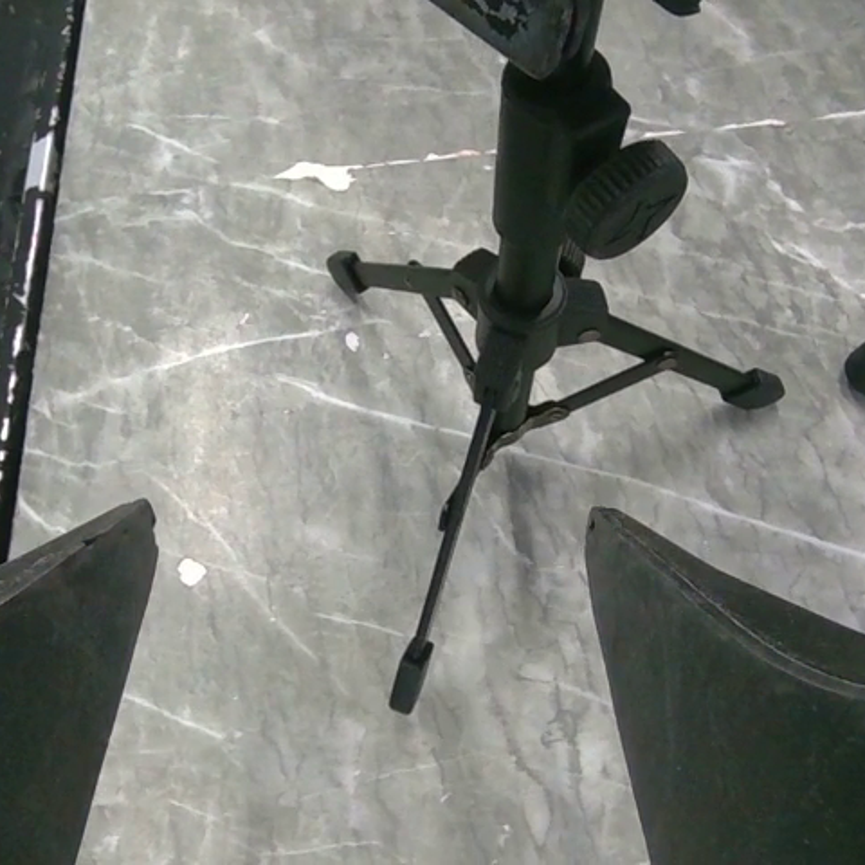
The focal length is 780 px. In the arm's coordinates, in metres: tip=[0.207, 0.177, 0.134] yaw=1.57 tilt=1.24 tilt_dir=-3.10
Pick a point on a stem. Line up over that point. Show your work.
Stem: at (539, 161)
Where the gripper would land: (417, 610)
Offset right in the picture ≈ 0.036 m
Offset up in the picture ≈ 0.064 m
Picture right, in the arm's axes = (cos(yaw), sin(yaw)) = (cos(1.57), sin(1.57)) = (0.001, 1.000)
Picture up, in the arm's axes = (-sin(yaw), cos(yaw)) = (-1.000, 0.001)
Move = offset right × picture right + offset up × picture up = 0.036 × (0.001, 1.000) + 0.064 × (-1.000, 0.001) = (-0.064, 0.036) m
Target = tip + move = (0.207, 0.177) + (-0.064, 0.036) = (0.143, 0.213) m
Distance to move = √((-0.064)² + 0.036²) = 0.073 m
Lined up before moving (within 0.02 m)? 0.073 ≥ 0.02, so no
